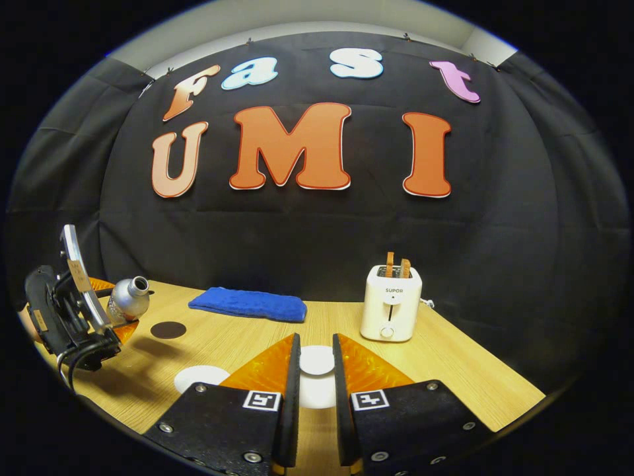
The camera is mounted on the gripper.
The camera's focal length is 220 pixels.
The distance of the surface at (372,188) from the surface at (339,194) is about 9.9 cm.
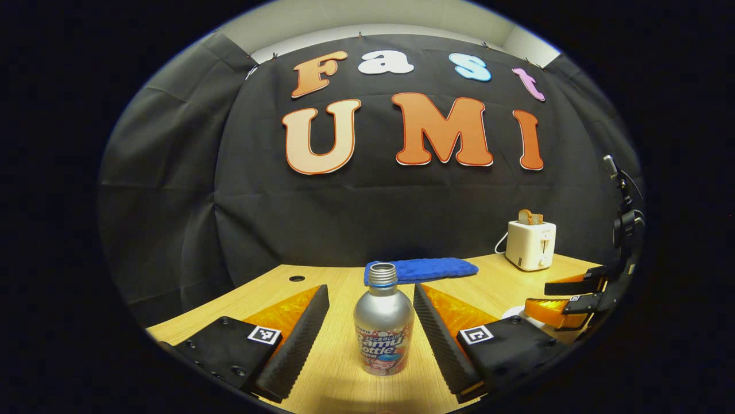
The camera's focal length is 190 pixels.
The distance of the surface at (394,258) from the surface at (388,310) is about 49.5 cm.
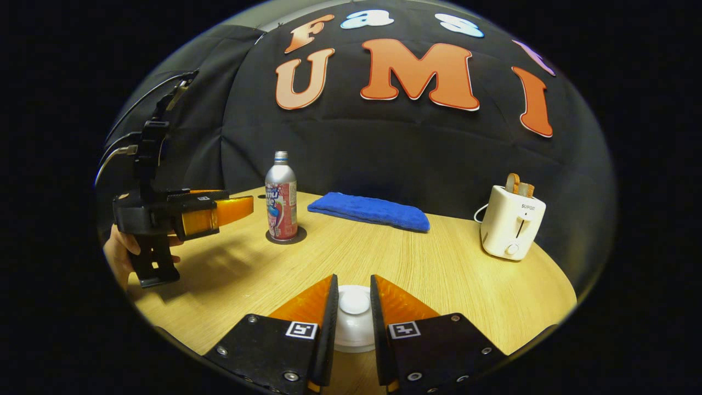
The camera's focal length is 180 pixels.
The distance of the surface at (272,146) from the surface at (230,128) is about 33.5 cm.
